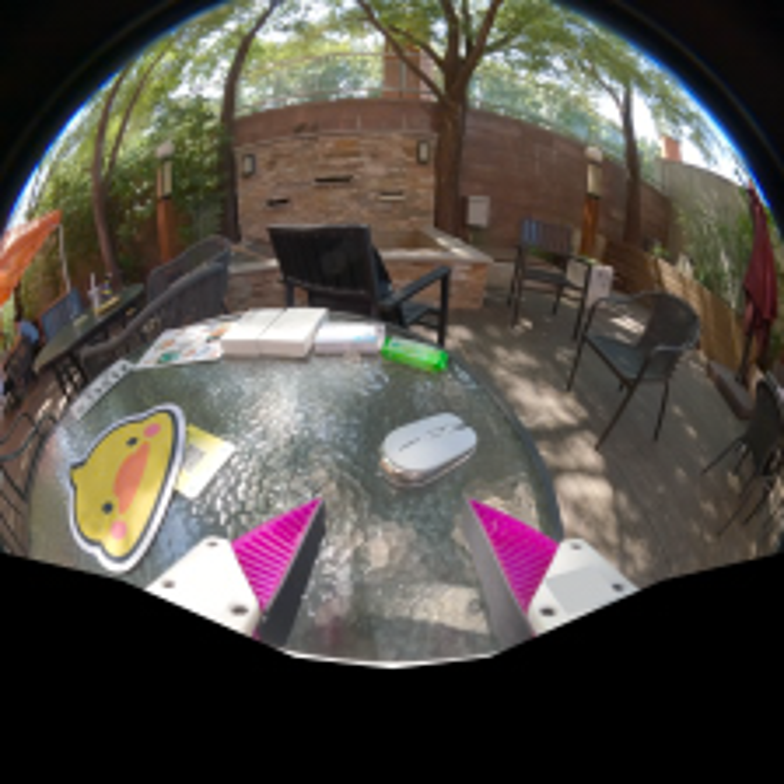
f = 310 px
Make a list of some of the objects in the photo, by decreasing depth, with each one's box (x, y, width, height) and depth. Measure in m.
white box: [466, 196, 24, 32]; 3.691 m
black patio chair: [508, 217, 80, 123]; 2.149 m
black patio chair: [144, 234, 87, 70]; 1.746 m
black patio chair: [270, 224, 182, 122]; 0.907 m
black patio chair: [80, 262, 148, 120]; 0.744 m
white box: [315, 322, 70, 32]; 0.451 m
white box: [256, 308, 73, 49]; 0.443 m
white box: [220, 308, 64, 49]; 0.436 m
green plastic bottle: [382, 336, 66, 35]; 0.418 m
white computer mouse: [382, 413, 94, 70]; 0.273 m

